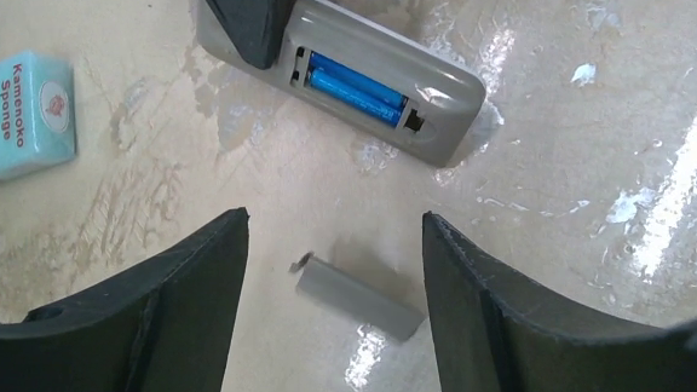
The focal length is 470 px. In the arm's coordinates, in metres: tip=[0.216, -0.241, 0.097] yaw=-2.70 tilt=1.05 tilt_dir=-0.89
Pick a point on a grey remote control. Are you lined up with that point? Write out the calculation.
Grey remote control: at (382, 85)
Going straight down, the gripper lands at: (408, 222)
Error right in the image ~ 0.005 m (as if seen from straight overhead; perspective puts the point's pixel left of the landing spot)
Error up in the image ~ 0.054 m
Image right, in the arm's axes = (cos(yaw), sin(yaw)) = (cos(-2.70), sin(-2.70)) = (-0.904, -0.427)
Image up, in the arm's axes = (-sin(yaw), cos(yaw)) = (0.427, -0.904)
Move = error right * image right + error up * image up = 0.005 * (-0.904, -0.427) + 0.054 * (0.427, -0.904) = (0.019, -0.051) m
Goal = tip + move = (0.216, -0.241) + (0.019, -0.051) = (0.235, -0.292) m
Distance to move = sqrt(0.019**2 + (-0.051)**2) = 0.054 m
Lined up (within 0.02 m)? 0.054 >= 0.02, so no
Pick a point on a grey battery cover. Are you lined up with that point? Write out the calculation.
Grey battery cover: at (358, 298)
Going straight down, the gripper lands at: (408, 222)
Error right in the image ~ -0.025 m
Error up in the image ~ -0.036 m
Image right, in the arm's axes = (cos(yaw), sin(yaw)) = (cos(-2.70), sin(-2.70)) = (-0.904, -0.427)
Image up, in the arm's axes = (-sin(yaw), cos(yaw)) = (0.427, -0.904)
Move = error right * image right + error up * image up = -0.025 * (-0.904, -0.427) + (-0.036) * (0.427, -0.904) = (0.007, 0.043) m
Goal = tip + move = (0.216, -0.241) + (0.007, 0.043) = (0.223, -0.198) m
Distance to move = sqrt(0.007**2 + 0.043**2) = 0.044 m
Lined up (within 0.02 m)? 0.044 >= 0.02, so no
